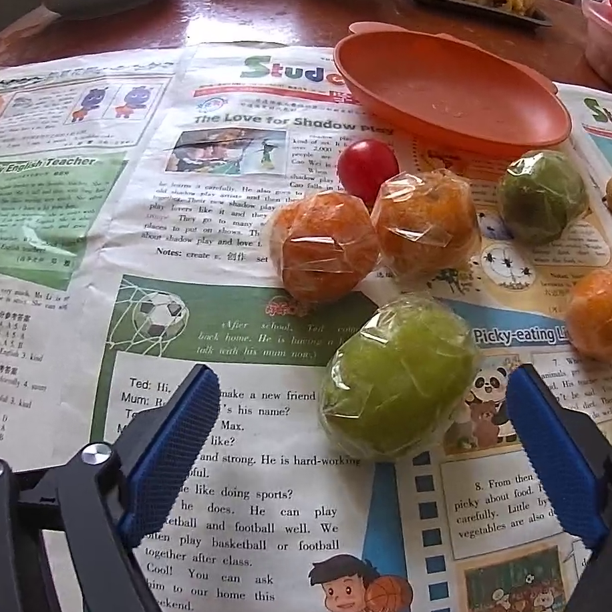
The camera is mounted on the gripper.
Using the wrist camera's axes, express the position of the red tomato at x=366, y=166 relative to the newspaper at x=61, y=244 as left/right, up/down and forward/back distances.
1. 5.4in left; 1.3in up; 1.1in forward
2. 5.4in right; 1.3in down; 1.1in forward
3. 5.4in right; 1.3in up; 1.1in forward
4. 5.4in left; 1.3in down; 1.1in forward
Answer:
3. 5.4in right; 1.3in up; 1.1in forward
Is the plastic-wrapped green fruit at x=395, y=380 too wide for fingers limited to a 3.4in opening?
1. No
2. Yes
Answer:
1. No
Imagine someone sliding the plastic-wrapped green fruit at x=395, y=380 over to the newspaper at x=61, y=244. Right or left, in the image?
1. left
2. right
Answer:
1. left
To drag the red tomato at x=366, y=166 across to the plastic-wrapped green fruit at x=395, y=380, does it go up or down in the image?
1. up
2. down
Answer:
2. down
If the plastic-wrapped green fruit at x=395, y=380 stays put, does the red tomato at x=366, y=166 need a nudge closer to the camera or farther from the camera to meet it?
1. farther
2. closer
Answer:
2. closer
